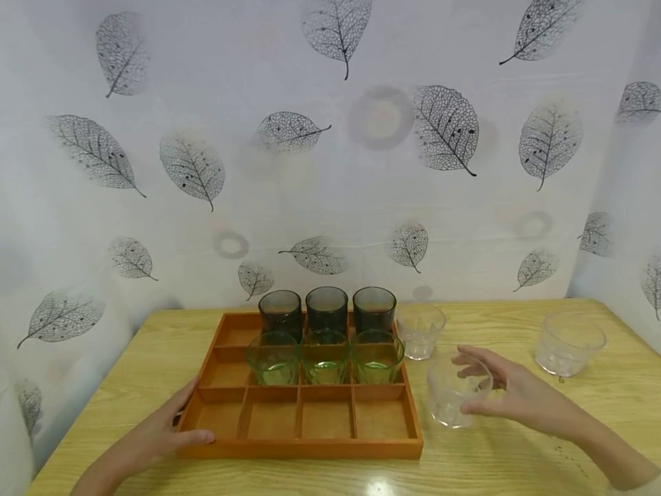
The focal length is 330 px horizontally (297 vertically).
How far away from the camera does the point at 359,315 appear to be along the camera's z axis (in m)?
0.57

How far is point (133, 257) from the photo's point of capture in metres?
0.67

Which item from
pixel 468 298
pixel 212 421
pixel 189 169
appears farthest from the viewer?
pixel 468 298

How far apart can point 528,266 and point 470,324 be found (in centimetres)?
17.3

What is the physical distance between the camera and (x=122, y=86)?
462 mm

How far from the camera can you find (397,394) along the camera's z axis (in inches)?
20.32

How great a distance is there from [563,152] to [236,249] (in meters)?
0.61

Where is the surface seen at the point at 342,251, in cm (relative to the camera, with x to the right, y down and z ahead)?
(2.3, 0.9, 64.9)

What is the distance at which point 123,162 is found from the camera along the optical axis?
1.819 feet

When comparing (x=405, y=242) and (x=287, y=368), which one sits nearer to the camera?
(x=287, y=368)

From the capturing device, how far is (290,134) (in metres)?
0.52

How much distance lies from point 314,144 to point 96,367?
0.59 metres

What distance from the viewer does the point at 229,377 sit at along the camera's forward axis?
57.6 cm

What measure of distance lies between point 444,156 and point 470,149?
41mm

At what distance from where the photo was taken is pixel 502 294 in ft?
2.31

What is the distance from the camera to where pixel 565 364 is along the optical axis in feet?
1.81

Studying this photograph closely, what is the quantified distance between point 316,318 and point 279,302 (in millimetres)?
77

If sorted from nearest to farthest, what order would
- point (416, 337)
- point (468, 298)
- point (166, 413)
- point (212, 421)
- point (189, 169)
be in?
point (166, 413)
point (212, 421)
point (189, 169)
point (416, 337)
point (468, 298)

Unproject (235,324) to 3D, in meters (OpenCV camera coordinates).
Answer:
(-0.205, 0.184, 0.696)

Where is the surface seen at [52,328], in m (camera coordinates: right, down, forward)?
(-0.462, 0.149, 0.526)

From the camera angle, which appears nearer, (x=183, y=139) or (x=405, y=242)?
(x=183, y=139)

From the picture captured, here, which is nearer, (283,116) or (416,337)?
(283,116)

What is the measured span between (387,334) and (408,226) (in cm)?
22.4
